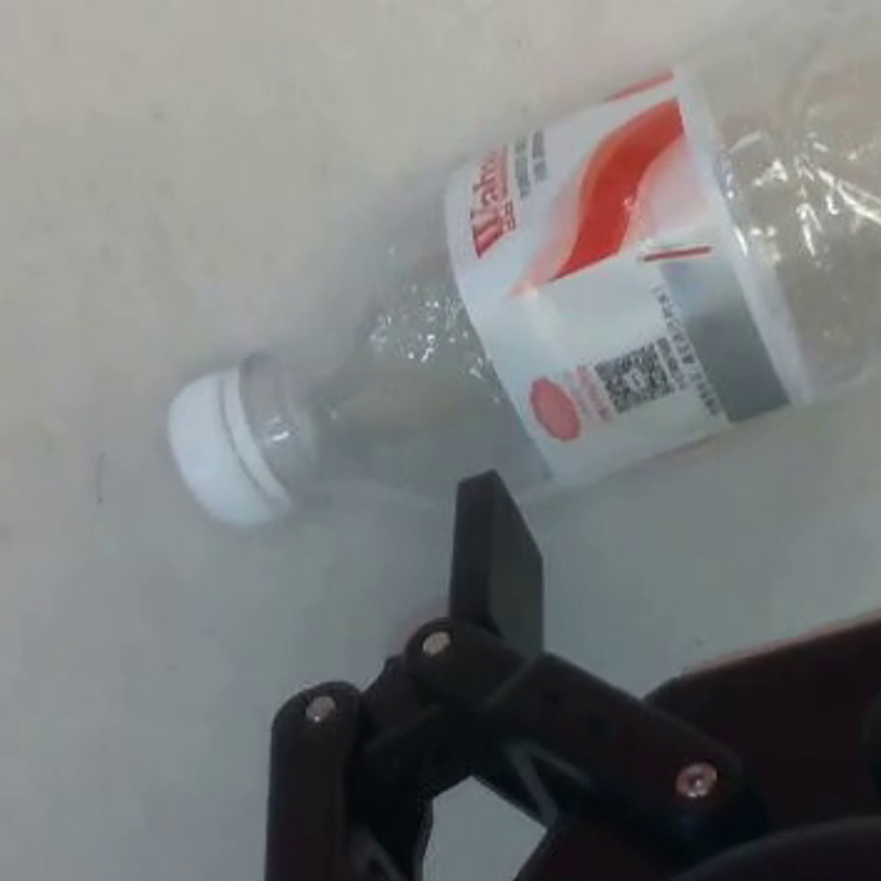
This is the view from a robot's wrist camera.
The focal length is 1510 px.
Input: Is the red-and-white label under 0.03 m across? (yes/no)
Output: no
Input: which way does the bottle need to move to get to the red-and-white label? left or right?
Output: left
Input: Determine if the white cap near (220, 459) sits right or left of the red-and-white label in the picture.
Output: left
